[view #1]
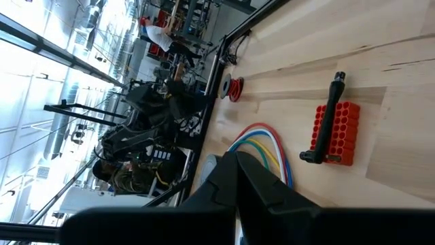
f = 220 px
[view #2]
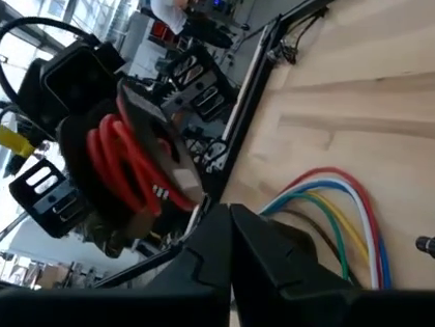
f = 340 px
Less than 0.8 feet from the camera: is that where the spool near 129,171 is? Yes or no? Yes.
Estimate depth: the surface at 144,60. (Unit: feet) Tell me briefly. Around 14.8 feet.
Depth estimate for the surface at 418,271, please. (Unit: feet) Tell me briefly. 0.8 feet or so.
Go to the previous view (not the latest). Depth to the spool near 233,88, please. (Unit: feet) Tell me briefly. Approximately 1.8 feet.
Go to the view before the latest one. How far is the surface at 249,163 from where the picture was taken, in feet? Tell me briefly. Somewhere near 0.3 feet.
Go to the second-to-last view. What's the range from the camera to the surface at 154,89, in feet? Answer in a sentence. That's 2.0 feet.
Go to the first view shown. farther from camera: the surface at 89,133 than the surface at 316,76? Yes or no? Yes.
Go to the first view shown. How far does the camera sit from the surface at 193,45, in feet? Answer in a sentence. The camera is 15.1 feet from the surface at 193,45.
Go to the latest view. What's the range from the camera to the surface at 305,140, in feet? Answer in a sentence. The camera is 1.5 feet from the surface at 305,140.
